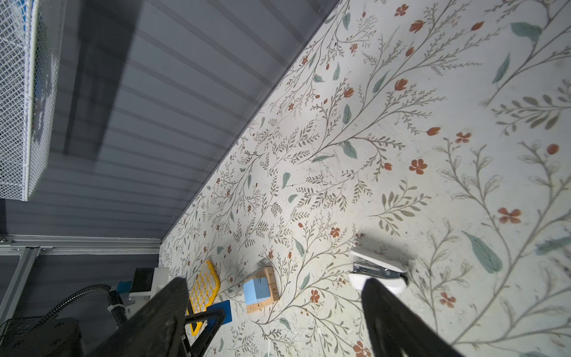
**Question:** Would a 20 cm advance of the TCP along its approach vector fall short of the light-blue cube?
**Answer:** No

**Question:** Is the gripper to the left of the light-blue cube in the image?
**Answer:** No

